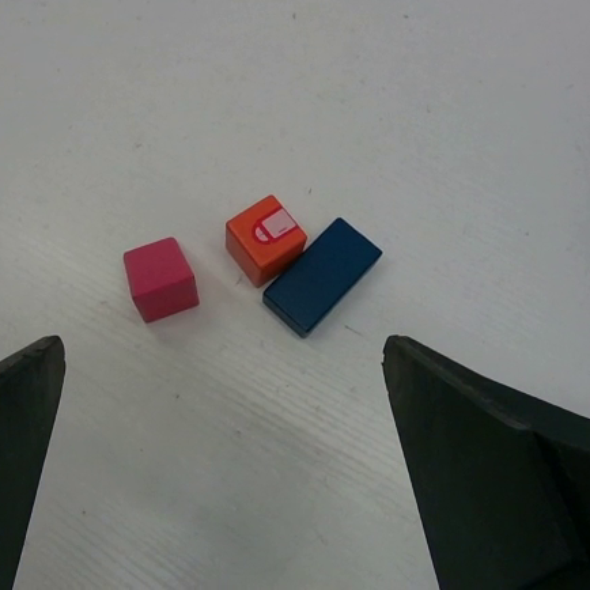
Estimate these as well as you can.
Considering the location of the orange-red cube located at (265, 239), what displacement along the camera's left/right, up/down and forward/back would the red block located at (162, 284) need to reach it? Answer in cm. Roughly is fine.
Right: 5 cm, up: 2 cm and forward: 2 cm.
Which way across the photo must the blue block located at (301, 297) be dragged so that it reaches the red block located at (162, 284)? Answer right or left.
Left.
Given a 5.1 cm finger opening, is the orange-red cube located at (265, 239) narrow enough?
Yes.
Is the blue block located at (301, 297) too wide for fingers limited to a 7 cm opening?
No.
